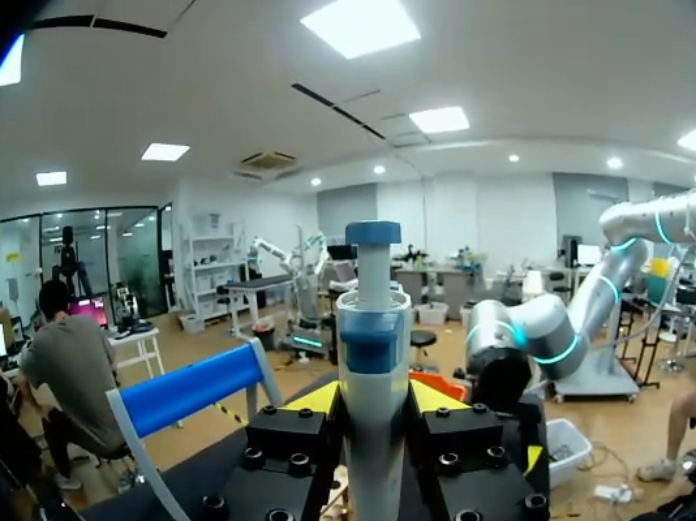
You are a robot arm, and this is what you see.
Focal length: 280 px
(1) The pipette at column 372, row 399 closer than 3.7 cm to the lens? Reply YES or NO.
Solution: NO
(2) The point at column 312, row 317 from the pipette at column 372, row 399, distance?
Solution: 310 cm
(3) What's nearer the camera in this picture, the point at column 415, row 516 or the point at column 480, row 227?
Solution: the point at column 415, row 516
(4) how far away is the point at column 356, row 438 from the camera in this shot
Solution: 8 cm
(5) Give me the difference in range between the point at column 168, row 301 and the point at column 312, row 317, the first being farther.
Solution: 195 cm
